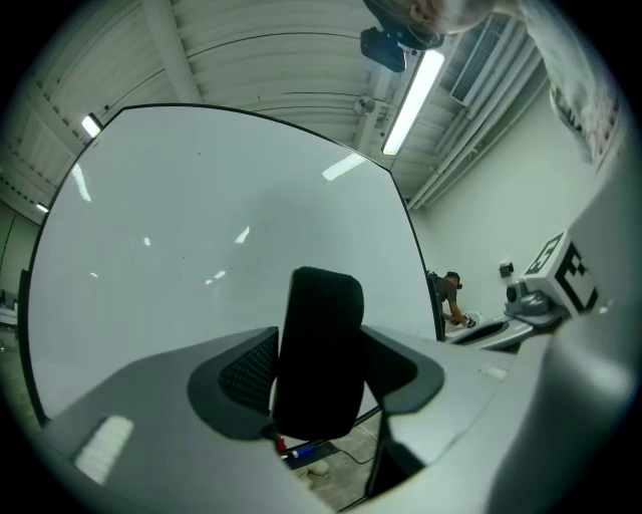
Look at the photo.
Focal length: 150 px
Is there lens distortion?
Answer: Yes, strong fisheye distortion
Distance from the surface at [396, 224] to the surface at [439, 183]?
Answer: Approximately 192.0 cm
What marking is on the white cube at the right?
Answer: It has black-and-white, square-patterned markers on its faces.
Quick one: how much further out is the surface at [362, 186] than the point located at [322, 330]?
Answer: Approximately 37.5 cm
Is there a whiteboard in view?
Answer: Yes, a large one
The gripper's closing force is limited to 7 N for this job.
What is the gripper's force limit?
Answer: The closing force is limited to 7 N.
